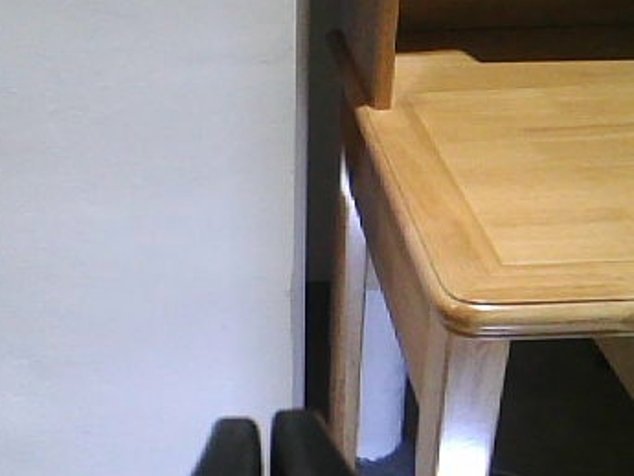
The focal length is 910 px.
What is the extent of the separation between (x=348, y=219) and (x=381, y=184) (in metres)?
0.247

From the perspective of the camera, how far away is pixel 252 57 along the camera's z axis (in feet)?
2.377

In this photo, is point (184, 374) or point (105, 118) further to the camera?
point (184, 374)

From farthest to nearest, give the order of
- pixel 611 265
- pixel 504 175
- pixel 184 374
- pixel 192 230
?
1. pixel 184 374
2. pixel 192 230
3. pixel 504 175
4. pixel 611 265

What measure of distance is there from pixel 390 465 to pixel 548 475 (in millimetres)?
279

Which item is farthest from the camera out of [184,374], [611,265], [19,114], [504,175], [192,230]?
[184,374]

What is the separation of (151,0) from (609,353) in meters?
0.416

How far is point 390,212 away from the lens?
25.44 inches

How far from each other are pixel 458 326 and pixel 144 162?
34.7cm

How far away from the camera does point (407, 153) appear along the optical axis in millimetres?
689

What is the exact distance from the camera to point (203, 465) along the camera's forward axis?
0.328ft

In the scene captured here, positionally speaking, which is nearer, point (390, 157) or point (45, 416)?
point (390, 157)

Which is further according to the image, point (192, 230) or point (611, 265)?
point (192, 230)

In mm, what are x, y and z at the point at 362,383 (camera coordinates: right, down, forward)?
(63, 199, 1245)

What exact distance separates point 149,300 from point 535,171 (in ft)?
1.196

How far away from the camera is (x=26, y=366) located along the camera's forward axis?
84.8 centimetres

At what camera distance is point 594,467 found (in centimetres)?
146.5

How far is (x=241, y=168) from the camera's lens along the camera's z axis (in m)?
0.771

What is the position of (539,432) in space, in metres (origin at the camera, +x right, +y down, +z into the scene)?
(0.366, 0.323, 1.532)

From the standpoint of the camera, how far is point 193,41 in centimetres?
71.3

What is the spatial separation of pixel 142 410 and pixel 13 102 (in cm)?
33.4

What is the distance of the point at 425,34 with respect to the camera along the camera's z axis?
94.5 cm

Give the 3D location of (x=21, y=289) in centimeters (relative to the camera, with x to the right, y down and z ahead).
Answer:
(-26.5, 4.7, 80.5)
